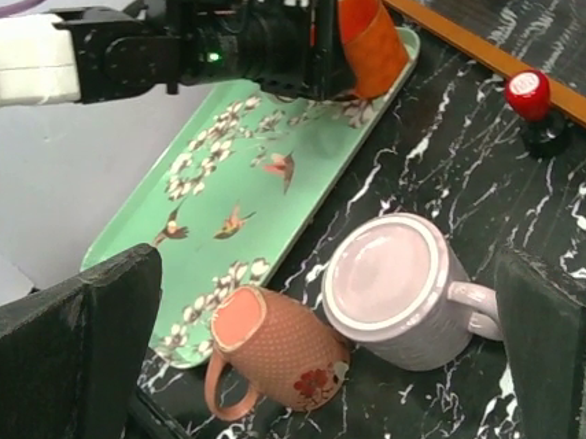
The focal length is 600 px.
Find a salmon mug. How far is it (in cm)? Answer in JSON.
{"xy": [283, 354], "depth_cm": 44.6}
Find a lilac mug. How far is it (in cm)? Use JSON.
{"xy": [397, 290], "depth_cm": 41.2}
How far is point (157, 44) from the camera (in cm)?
43.5
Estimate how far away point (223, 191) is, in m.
0.713
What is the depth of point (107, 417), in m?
0.117
